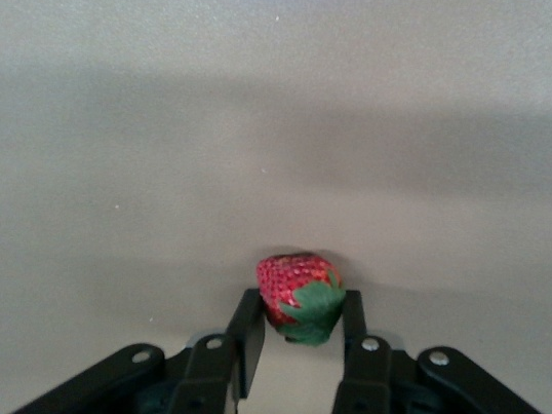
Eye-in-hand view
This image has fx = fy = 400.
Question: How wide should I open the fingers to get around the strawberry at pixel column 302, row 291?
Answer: 1.2 inches

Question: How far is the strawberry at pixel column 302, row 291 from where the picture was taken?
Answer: 5.6 inches

